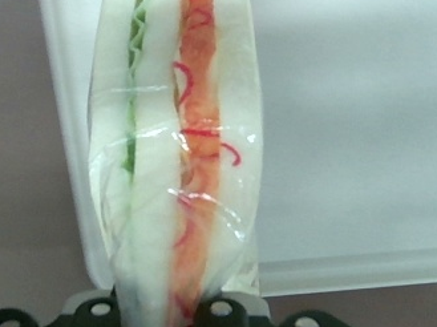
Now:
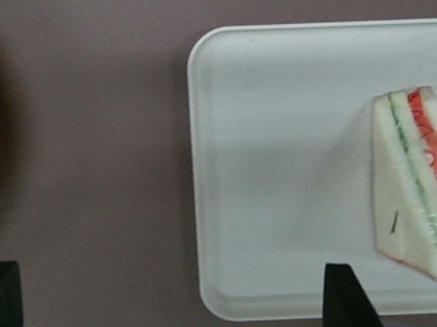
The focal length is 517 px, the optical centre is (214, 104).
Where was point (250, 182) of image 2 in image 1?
hidden
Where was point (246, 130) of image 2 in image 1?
hidden
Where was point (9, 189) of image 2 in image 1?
out of view
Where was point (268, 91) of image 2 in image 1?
out of view
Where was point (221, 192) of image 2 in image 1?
hidden
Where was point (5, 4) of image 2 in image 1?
out of view
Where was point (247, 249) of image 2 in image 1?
hidden
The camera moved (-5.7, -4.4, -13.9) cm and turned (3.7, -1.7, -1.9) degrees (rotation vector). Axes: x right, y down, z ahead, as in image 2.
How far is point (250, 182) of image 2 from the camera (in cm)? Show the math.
Match in image 1: hidden, so can't triangulate
Estimated depth: about 44.2 cm
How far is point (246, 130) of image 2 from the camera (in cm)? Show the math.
Match in image 1: hidden, so can't triangulate
Estimated depth: about 43.1 cm
